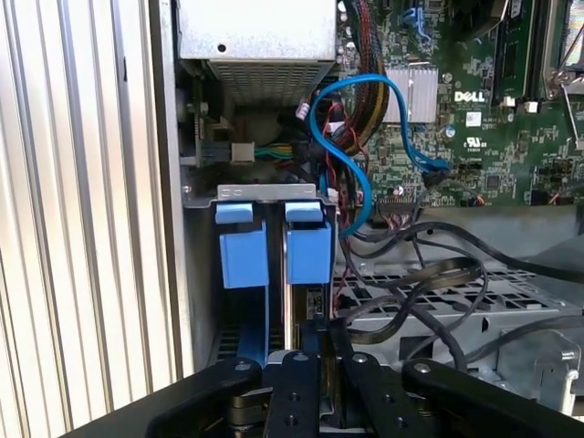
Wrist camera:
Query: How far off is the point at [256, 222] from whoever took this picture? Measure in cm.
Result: 16.9 centimeters.
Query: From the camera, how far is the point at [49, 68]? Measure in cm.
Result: 27.9 centimeters.
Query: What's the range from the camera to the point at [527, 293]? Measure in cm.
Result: 27.6 centimeters.
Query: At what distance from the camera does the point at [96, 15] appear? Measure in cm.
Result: 27.7 centimeters.
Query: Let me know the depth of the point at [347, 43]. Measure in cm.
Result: 27.0 centimeters.
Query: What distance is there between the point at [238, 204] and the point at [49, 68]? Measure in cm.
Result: 23.2 centimeters.
